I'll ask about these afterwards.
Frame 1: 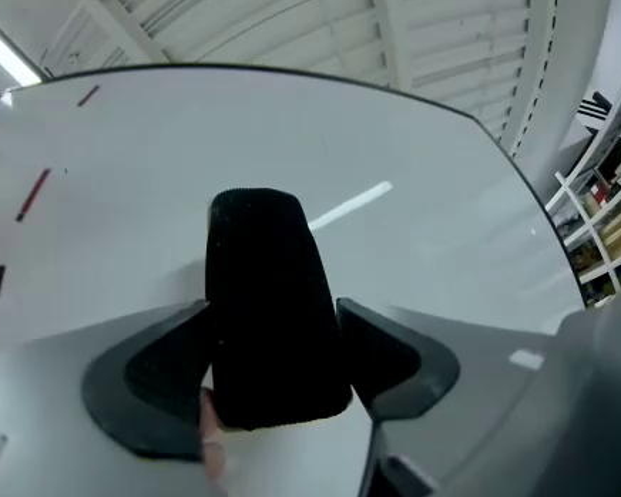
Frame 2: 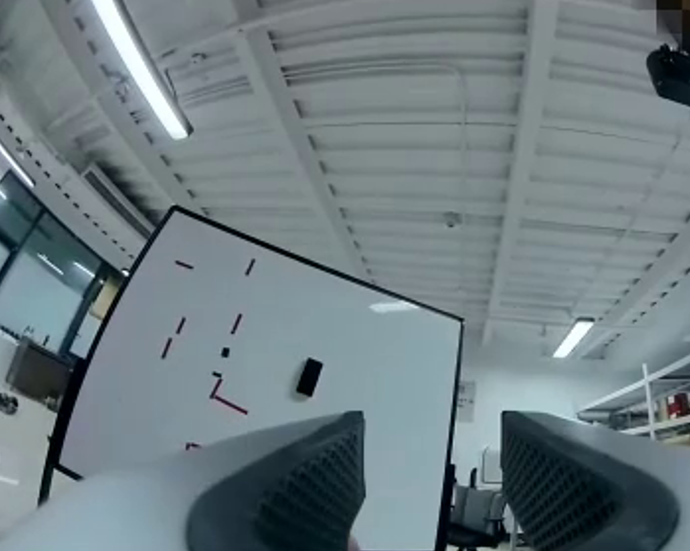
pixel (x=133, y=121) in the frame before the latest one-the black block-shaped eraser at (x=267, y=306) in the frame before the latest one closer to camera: the black block-shaped eraser at (x=267, y=306) in the frame before the latest one
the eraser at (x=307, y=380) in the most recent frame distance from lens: 0.931 m
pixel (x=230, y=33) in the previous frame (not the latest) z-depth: 0.889 m
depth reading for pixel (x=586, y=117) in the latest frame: 1.247 m
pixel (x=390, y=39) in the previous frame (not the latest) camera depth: 0.987 m
